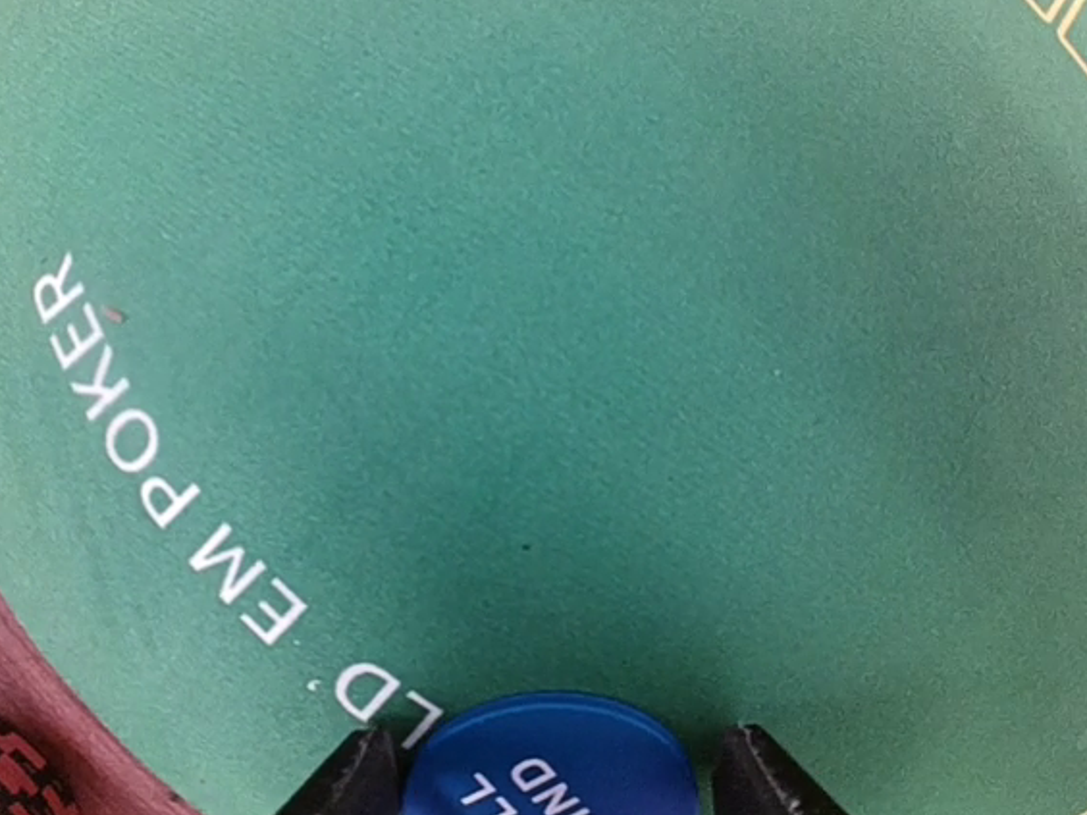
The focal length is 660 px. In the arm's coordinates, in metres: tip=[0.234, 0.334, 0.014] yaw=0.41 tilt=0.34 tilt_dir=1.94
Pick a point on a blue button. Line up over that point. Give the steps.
Blue button: at (544, 787)
Going straight down, the gripper lands at: (557, 765)
Gap right in the image: about -0.002 m
Gap up in the image: about -0.002 m
Image right, in the arm's axes = (cos(yaw), sin(yaw)) = (cos(0.41), sin(0.41)) = (0.917, 0.399)
Image up, in the arm's axes = (-sin(yaw), cos(yaw)) = (-0.399, 0.917)
Move = gap right * image right + gap up * image up = -0.002 * (0.917, 0.399) + (-0.002) * (-0.399, 0.917) = (-0.001, -0.003) m
New position = tip + move = (0.234, 0.334) + (-0.001, -0.003) = (0.233, 0.331) m
Length of the move = sqrt((-0.001)^2 + (-0.003)^2) = 0.003 m
Already lined up (within 0.02 m)? 0.003 < 0.02, so yes
